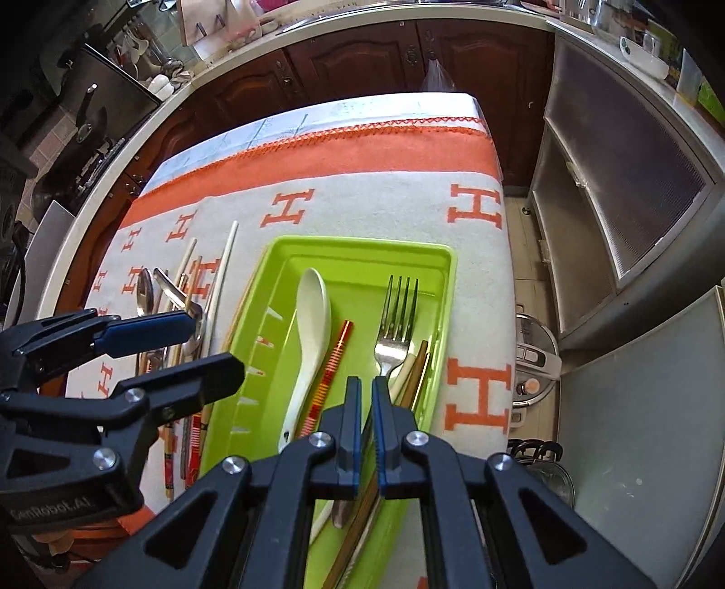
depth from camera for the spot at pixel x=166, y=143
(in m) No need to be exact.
approx. 0.55m

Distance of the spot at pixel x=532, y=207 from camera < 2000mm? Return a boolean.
true

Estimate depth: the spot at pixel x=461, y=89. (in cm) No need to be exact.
approx. 56cm

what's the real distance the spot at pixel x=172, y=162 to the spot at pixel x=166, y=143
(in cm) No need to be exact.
approx. 26cm

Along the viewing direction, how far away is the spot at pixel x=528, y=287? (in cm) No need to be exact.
approx. 78cm

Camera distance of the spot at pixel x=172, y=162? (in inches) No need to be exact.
approx. 17in

